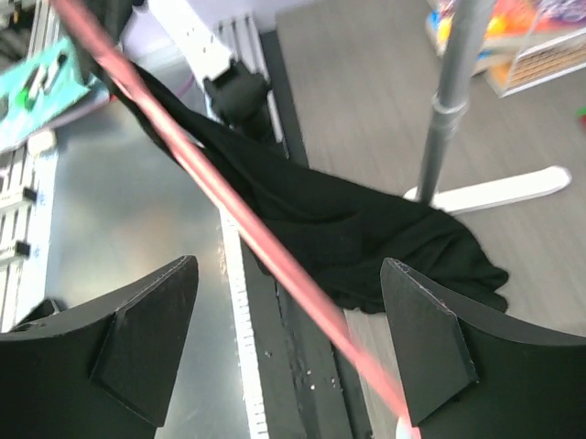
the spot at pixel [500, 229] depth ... 19.0 inches
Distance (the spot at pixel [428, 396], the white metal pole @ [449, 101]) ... 9.4 inches
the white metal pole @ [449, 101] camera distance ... 10.7 inches
